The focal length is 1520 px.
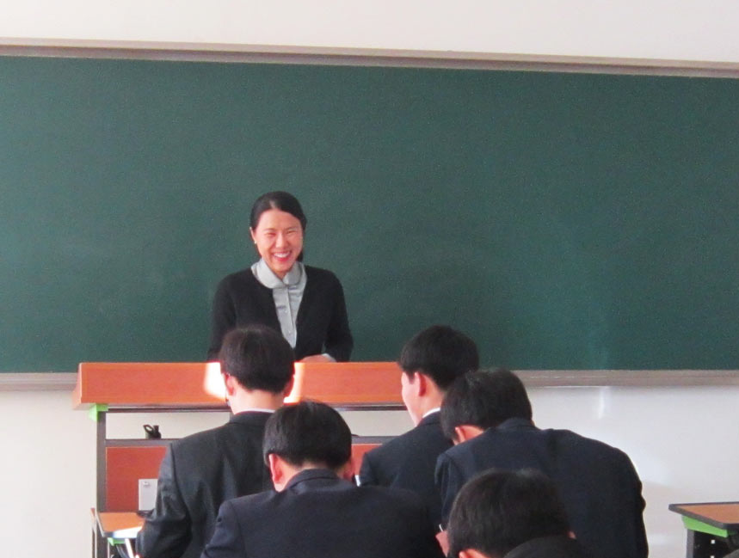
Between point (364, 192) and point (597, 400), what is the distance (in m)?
1.29

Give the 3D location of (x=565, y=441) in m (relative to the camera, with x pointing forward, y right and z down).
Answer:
(3.65, 0.47, 0.39)

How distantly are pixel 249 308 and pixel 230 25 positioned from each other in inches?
43.7

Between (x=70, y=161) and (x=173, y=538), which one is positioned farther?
(x=70, y=161)

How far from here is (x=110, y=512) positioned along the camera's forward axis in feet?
15.3

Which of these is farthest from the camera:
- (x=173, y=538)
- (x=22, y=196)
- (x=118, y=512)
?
(x=22, y=196)

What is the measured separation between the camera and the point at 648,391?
6225mm

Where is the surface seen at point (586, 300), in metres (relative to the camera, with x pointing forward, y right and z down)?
(6.09, 0.87, 0.09)

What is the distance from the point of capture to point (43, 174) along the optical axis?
18.6ft

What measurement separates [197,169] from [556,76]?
1.45m

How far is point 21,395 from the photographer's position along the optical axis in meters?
5.75

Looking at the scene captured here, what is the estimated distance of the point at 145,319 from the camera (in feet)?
18.9

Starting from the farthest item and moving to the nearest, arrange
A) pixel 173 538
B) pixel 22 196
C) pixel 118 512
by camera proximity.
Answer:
pixel 22 196
pixel 118 512
pixel 173 538

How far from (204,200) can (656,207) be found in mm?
1806

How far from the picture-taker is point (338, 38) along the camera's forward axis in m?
5.88

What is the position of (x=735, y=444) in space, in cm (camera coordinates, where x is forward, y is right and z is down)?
(632, 154, 69)

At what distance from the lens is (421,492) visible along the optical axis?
382 centimetres

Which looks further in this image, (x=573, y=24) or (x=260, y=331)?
(x=573, y=24)

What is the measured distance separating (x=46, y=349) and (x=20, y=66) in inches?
40.4

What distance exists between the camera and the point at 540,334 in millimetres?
6065

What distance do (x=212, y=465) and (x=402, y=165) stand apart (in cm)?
255

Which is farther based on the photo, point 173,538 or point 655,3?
point 655,3

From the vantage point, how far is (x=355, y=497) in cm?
298
